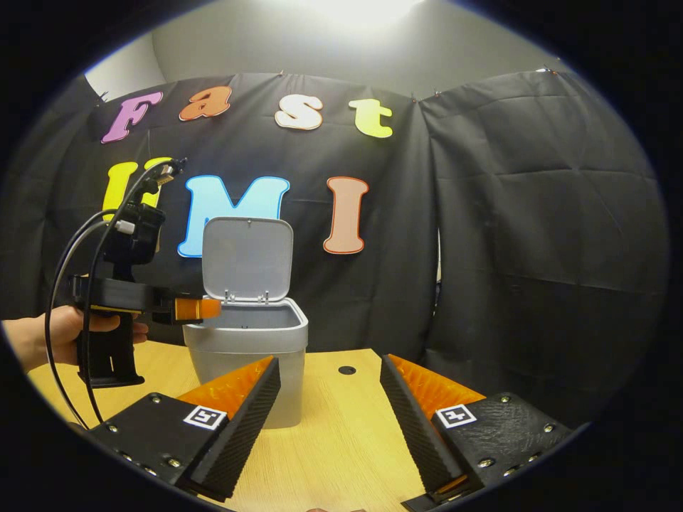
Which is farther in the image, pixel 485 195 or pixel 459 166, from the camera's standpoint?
pixel 459 166

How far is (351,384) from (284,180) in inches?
28.72

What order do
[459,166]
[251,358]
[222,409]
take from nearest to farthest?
1. [222,409]
2. [251,358]
3. [459,166]

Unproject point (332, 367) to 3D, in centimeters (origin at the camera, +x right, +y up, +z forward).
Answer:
(-2.4, -39.7, 63.6)

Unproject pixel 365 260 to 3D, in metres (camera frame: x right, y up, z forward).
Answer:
(0.087, -0.019, 0.819)

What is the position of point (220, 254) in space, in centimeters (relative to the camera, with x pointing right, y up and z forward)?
(-24.7, 0.6, 42.0)

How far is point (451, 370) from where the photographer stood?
0.661 meters

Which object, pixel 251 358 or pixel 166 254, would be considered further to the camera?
pixel 166 254

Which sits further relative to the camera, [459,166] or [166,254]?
[459,166]

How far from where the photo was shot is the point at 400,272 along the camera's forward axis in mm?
816

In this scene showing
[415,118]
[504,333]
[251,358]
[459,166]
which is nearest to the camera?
[251,358]

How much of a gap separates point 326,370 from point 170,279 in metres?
0.606

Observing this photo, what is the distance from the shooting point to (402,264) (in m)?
0.812

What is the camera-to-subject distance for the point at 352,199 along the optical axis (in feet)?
2.546

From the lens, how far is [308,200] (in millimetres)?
723

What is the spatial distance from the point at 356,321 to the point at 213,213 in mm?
666

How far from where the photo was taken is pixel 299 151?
0.713 metres

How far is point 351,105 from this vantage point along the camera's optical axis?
768mm

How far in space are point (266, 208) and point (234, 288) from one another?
33.4 cm

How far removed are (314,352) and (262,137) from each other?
91.8 centimetres

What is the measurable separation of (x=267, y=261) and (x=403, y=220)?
542 mm

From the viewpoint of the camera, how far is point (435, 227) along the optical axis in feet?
2.546

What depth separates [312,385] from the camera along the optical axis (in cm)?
51.6
